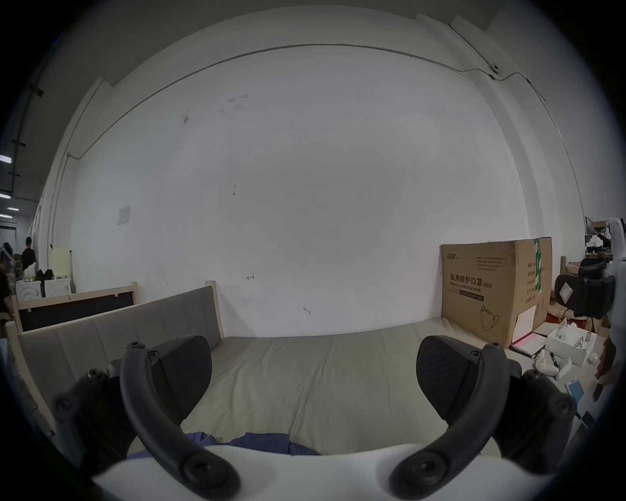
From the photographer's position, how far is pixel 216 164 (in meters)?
1.10

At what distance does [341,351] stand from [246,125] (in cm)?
158.9

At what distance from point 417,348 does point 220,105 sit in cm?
217.7

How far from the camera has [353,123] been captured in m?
1.09

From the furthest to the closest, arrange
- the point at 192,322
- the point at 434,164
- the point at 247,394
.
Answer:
1. the point at 434,164
2. the point at 192,322
3. the point at 247,394

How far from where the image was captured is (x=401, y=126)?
3.536ft

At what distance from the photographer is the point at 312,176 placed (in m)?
1.10

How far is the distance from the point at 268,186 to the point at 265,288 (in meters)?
0.64

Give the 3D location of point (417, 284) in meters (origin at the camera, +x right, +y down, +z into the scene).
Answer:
(0.676, 0.218, 1.076)

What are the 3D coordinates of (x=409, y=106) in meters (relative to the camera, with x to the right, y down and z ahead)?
(0.780, -1.186, 1.073)

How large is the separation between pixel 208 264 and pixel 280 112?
120.3cm

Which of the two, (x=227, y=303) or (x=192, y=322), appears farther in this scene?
(x=227, y=303)

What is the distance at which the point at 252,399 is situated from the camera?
498 mm

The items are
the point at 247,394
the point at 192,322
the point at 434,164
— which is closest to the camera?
the point at 247,394

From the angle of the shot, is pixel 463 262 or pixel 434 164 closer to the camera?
pixel 463 262

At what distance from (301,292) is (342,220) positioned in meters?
0.50

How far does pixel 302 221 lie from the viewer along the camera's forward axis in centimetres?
109.7

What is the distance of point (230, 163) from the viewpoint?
43.52 inches

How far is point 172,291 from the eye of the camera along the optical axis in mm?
1089

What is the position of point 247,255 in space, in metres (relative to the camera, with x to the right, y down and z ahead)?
(-0.407, 0.026, 1.097)

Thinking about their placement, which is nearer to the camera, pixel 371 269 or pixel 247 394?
pixel 247 394

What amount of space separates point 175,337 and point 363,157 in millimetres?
1452

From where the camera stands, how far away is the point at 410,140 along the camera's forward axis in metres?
1.08
